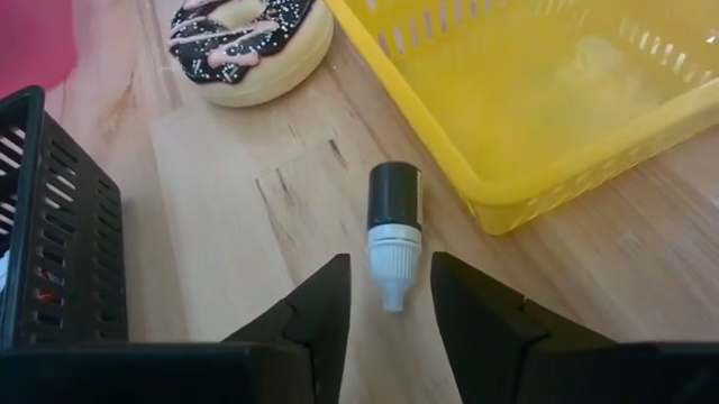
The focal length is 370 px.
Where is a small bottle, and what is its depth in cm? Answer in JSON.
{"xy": [396, 175], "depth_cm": 12.4}
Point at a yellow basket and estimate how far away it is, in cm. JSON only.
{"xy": [547, 90], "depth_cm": 14.2}
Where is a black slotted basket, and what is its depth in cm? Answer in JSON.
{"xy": [63, 309], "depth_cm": 11.0}
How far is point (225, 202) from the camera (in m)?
0.159
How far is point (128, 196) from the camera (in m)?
0.175
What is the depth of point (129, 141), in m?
0.194
